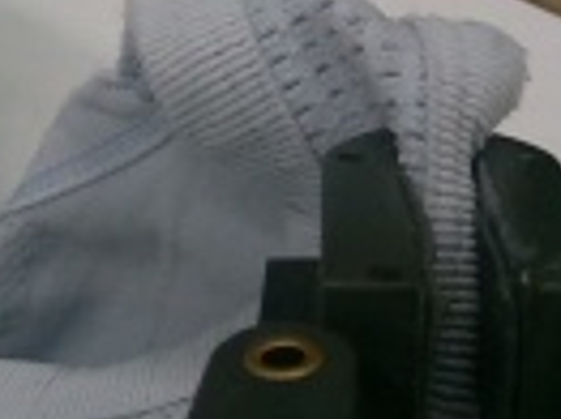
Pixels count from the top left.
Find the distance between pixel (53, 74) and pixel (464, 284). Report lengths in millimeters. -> 204 mm
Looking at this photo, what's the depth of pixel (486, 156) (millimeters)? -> 106 mm
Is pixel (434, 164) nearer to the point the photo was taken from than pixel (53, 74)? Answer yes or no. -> yes
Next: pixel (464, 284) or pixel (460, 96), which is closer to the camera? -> pixel (464, 284)
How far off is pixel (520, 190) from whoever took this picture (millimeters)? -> 93 mm
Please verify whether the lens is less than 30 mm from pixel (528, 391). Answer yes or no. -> no
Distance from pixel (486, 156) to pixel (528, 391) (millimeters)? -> 35 mm
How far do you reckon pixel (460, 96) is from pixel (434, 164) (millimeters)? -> 15 mm
